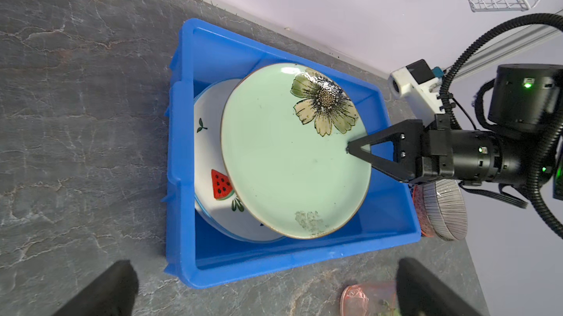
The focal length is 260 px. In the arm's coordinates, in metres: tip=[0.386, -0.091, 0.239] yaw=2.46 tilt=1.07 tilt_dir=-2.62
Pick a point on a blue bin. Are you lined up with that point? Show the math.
Blue bin: pixel (249, 260)
Spot straight below the gripper: (132, 279)
Error right in the image ~ 0.076 m
Error up in the image ~ 0.013 m
Image right, in the arm's axes = (cos(yaw), sin(yaw)) = (cos(2.46), sin(2.46)) = (-0.777, 0.630)
Image up, in the arm's axes = (-sin(yaw), cos(yaw)) = (-0.630, -0.777)
Move = error right * image right + error up * image up = 0.076 * (-0.777, 0.630) + 0.013 * (-0.630, -0.777) = (-0.067, 0.038) m
Target = tip + move = (0.386, -0.091) + (-0.067, 0.038) = (0.319, -0.053) m
Length of the move = sqrt((-0.067)**2 + 0.038**2) = 0.077 m
Lined up (within 0.02 m)? 0.077 >= 0.02, so no
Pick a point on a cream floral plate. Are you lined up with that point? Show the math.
Cream floral plate: pixel (291, 118)
Spot straight below the gripper: (132, 279)
Error right in the image ~ 0.136 m
Error up in the image ~ 0.168 m
Image right, in the arm's axes = (cos(yaw), sin(yaw)) = (cos(2.46), sin(2.46)) = (-0.777, 0.630)
Image up, in the arm's axes = (-sin(yaw), cos(yaw)) = (-0.630, -0.777)
Move = error right * image right + error up * image up = 0.136 * (-0.777, 0.630) + 0.168 * (-0.630, -0.777) = (-0.212, -0.045) m
Target = tip + move = (0.386, -0.091) + (-0.212, -0.045) = (0.174, -0.136) m
Length of the move = sqrt((-0.212)**2 + (-0.045)**2) = 0.217 m
Lined up (within 0.02 m)? 0.217 >= 0.02, so no
